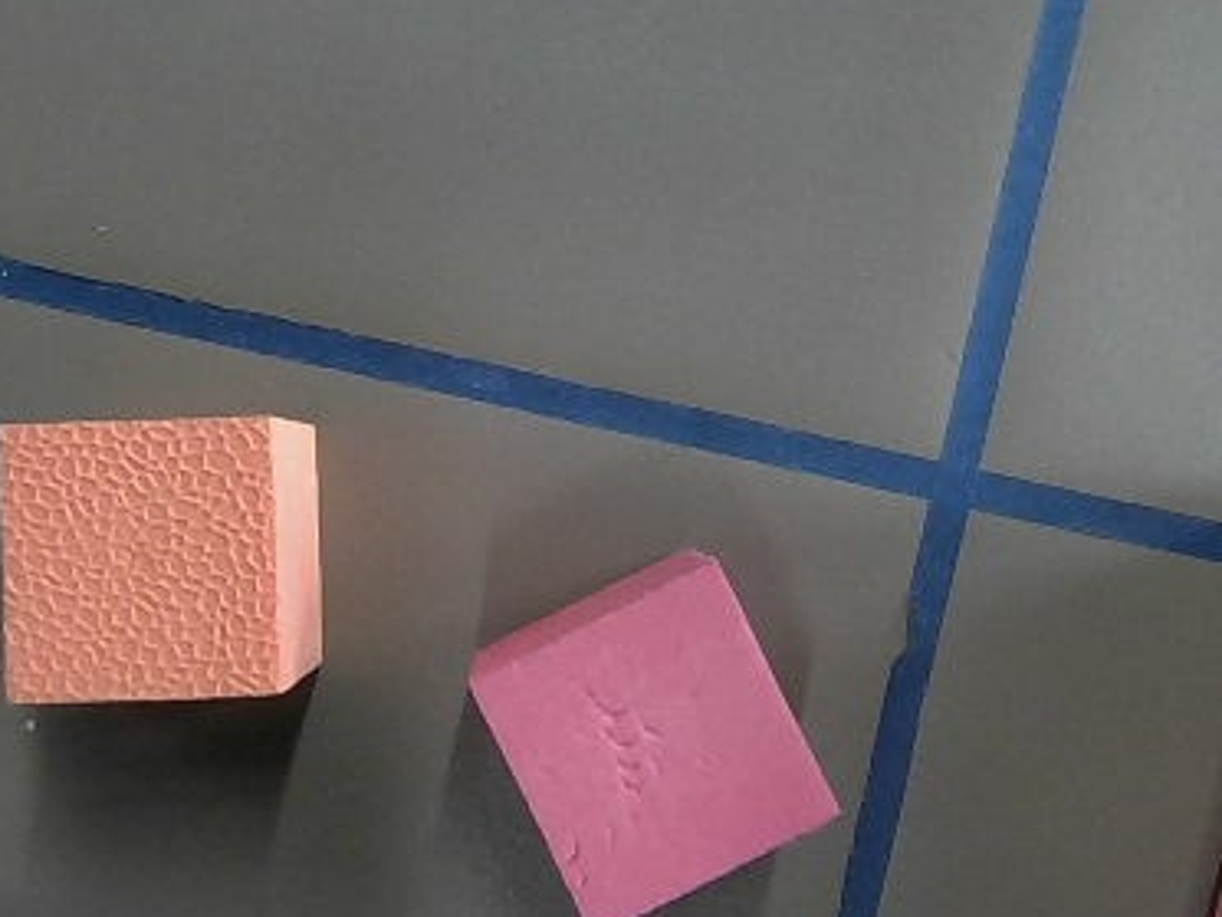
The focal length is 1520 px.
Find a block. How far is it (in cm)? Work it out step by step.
Pixel: (658, 751)
Edge pixels: (527, 799), (772, 678)
Apparent size = √((772 − 527)² + (799 − 678)²) = 273 px
Actual size ≈ 5.8 cm
Depth = focal length × actual size / apparent size = 1520 × 5.8 / 273 = 32.3 cm
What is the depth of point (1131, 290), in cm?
37.8
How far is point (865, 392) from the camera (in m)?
0.38
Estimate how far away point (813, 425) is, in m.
0.38
